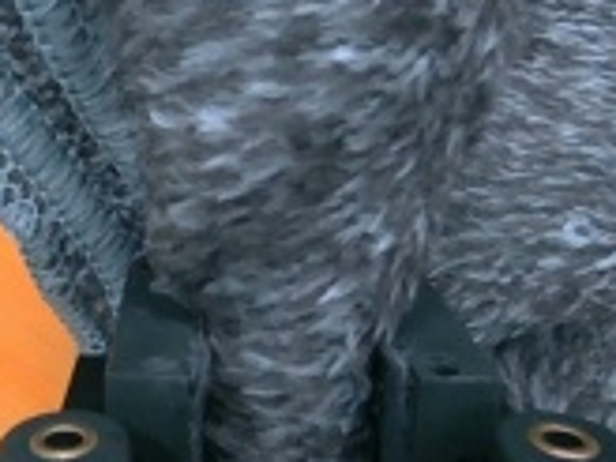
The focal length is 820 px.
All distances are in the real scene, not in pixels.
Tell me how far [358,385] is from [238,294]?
1.5cm

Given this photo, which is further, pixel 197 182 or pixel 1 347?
pixel 1 347

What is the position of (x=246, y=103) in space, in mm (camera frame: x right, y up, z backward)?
(-6, 11, -73)

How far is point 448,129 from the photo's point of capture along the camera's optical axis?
0.271 feet

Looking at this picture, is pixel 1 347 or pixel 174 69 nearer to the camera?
pixel 174 69

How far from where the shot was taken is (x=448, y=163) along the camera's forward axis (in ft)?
0.28

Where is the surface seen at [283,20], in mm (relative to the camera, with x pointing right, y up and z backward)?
(-2, 18, -72)

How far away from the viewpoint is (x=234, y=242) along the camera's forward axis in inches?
3.04

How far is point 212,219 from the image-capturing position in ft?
0.25

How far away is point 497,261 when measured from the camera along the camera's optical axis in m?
0.10

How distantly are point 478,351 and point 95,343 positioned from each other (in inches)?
1.68

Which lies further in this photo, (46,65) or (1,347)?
(1,347)

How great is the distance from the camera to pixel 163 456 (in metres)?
0.07

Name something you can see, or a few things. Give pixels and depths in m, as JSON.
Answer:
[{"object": "grey cloth", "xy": [381, 50], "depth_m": 0.074}]

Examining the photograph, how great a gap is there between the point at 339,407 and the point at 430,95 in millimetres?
31

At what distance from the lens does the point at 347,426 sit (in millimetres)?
81

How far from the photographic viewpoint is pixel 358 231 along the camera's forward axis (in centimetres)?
8.0
